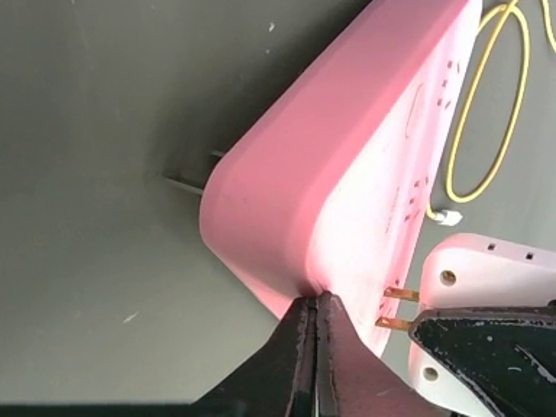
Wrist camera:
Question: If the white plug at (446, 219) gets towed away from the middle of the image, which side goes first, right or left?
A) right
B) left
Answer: A) right

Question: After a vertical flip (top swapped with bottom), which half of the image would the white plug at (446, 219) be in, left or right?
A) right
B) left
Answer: A) right

